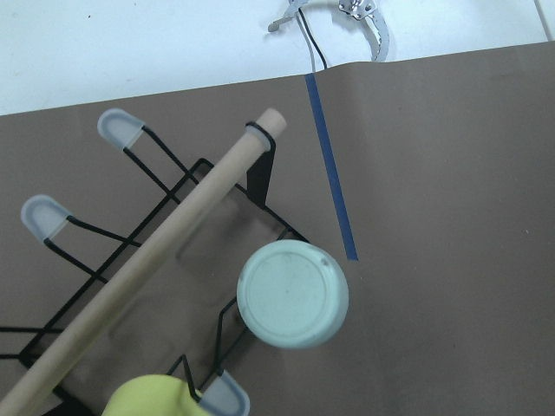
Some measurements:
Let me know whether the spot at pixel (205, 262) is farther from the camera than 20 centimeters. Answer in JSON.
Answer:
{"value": true}
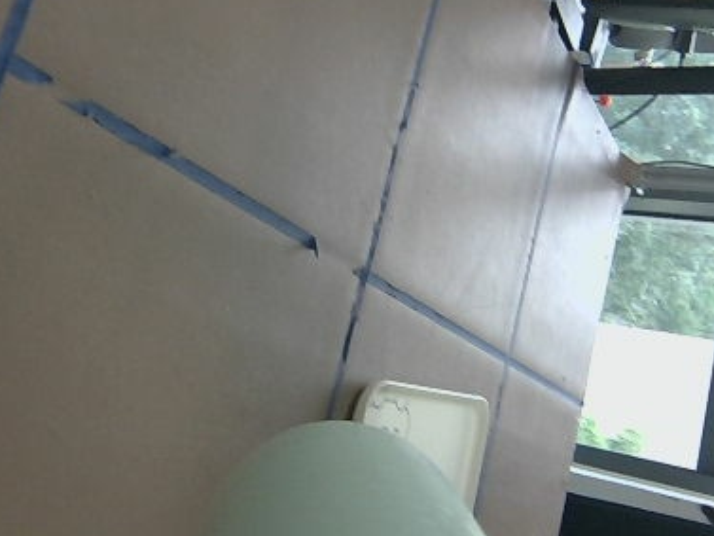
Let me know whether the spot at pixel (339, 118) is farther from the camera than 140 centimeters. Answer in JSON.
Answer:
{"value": false}
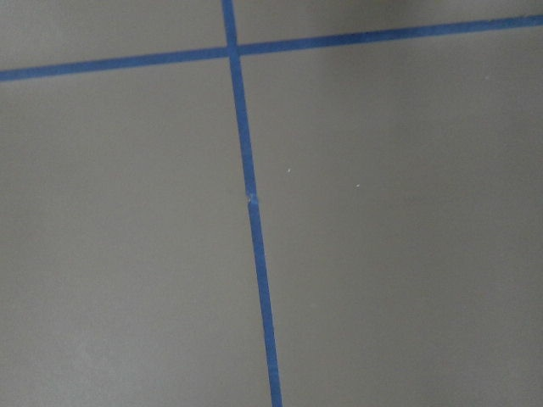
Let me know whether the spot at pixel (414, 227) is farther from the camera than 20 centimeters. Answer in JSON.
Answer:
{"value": true}
